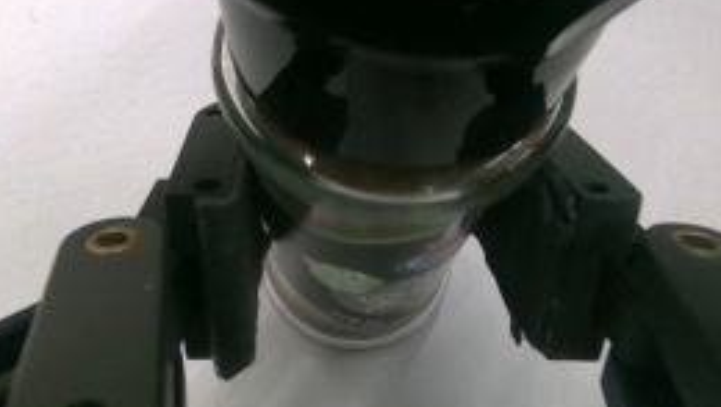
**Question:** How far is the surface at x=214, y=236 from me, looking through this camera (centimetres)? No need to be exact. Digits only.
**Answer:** 6

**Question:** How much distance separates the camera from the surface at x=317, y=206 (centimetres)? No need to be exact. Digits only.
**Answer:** 6

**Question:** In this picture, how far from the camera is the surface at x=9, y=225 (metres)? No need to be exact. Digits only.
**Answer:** 0.14

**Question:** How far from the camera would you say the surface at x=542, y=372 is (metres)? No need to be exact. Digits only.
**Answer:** 0.13

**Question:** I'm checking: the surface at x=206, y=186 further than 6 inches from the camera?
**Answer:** No.

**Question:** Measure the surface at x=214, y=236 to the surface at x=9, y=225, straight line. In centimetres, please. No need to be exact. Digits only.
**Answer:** 10

